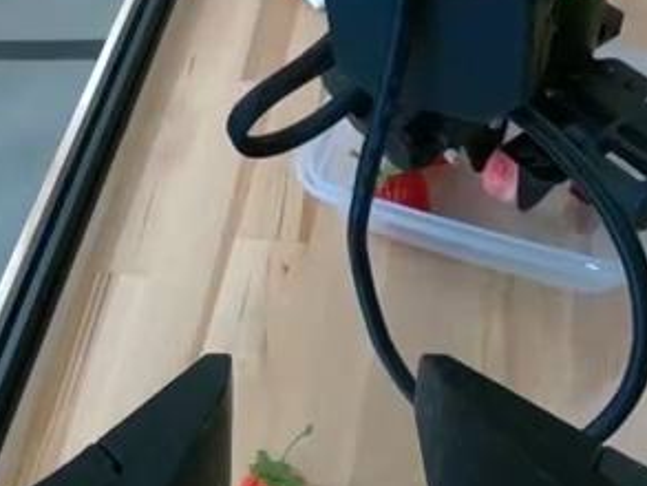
Question: What's the straight distance from pixel (372, 465) over to pixel (303, 473), in meters?
Answer: The distance is about 0.032 m.

Question: How far into the scene is pixel (544, 480), counting from the camera, in meters?
Answer: Estimated at 0.069 m.

Question: Checking: how far is pixel (140, 469) from pixel (171, 321), in meters?
Answer: It comes to 0.320 m.

Question: As seen in the photo, which lies farther from the camera: pixel (372, 465) or pixel (504, 100)?
Answer: Pixel (372, 465) is farther.

Question: Work out how far pixel (504, 100) is from pixel (544, 480). I need it in meters.
Answer: 0.190 m or so.

Question: Tell me which of pixel (171, 321) and pixel (303, 473) is more distant from the lens.
Answer: Pixel (171, 321) is further.

Question: Which of these is closer to the viewer: pixel (140, 469) or pixel (478, 12)?
Answer: Looks like pixel (140, 469).

